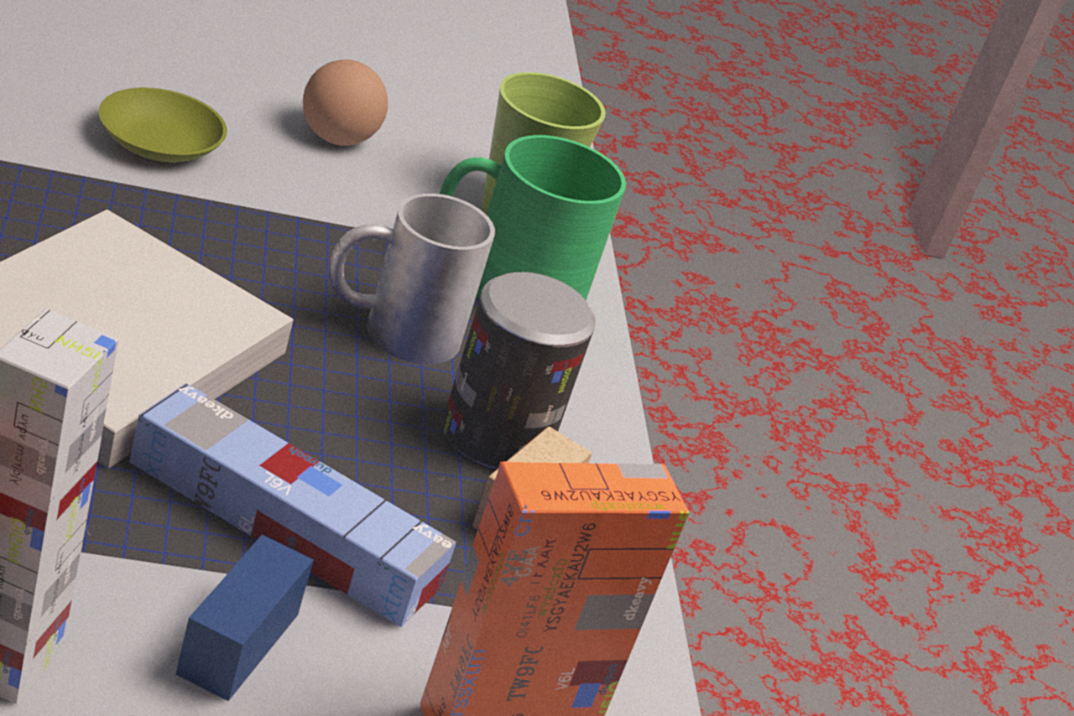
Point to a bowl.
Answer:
[162, 123]

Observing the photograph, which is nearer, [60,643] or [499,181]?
[60,643]

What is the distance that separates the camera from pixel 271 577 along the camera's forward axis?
1018 mm

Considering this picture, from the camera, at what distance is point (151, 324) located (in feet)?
3.91

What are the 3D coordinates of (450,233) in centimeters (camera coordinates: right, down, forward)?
(-5.9, -8.5, 129.8)

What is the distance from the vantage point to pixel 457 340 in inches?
50.93

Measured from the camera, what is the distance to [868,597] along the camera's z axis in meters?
2.46

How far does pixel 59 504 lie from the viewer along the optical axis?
0.89 metres

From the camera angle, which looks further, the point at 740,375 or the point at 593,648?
the point at 740,375

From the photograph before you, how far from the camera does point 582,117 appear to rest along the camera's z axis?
1458 millimetres

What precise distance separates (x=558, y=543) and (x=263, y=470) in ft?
0.78

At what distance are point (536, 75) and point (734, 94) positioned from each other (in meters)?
2.18

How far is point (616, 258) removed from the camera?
297.7 cm

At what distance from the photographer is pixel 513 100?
1.46 metres

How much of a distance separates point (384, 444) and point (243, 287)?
177mm

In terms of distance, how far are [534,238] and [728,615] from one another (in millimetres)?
1131

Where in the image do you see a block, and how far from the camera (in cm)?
(243, 617), 98.8 cm

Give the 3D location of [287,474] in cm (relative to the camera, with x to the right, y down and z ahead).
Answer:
(-14.4, 6.8, 109.5)

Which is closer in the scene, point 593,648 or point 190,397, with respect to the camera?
point 593,648
